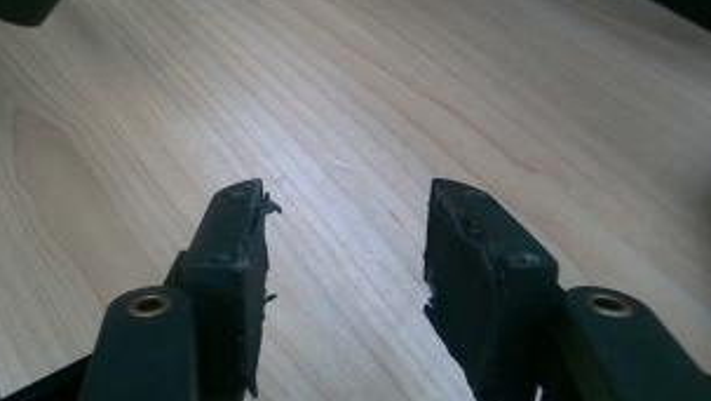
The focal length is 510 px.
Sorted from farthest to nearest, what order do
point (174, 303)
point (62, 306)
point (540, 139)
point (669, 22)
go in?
point (669, 22) > point (540, 139) > point (62, 306) > point (174, 303)

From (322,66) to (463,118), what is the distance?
0.190ft

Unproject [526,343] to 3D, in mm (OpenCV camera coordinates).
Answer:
(25, 21, 77)

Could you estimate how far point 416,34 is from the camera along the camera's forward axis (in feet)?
0.69

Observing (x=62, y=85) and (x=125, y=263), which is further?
(x=62, y=85)

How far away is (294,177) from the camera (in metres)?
0.18

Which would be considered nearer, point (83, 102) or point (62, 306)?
point (62, 306)

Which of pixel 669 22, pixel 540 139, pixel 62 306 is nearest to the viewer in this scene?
pixel 62 306

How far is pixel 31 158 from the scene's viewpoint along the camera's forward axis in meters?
0.18

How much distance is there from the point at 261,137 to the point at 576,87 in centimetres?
11.8

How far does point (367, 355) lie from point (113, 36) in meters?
0.17

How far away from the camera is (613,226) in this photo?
17.1cm

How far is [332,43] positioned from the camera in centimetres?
20.7

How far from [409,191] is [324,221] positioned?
0.101ft

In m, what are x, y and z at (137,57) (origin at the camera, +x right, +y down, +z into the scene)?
(-0.090, -0.059, 0.202)

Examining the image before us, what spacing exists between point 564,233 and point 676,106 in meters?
0.07

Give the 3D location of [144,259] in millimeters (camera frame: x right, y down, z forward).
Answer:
(-69, 19, 161)

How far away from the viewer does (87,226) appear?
0.544 ft

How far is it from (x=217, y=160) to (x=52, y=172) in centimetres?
6.1

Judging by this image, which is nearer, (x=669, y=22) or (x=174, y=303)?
(x=174, y=303)

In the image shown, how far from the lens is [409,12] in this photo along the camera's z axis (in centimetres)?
21.6

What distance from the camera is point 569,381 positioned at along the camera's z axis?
7.0 cm

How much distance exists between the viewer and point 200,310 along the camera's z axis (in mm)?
72
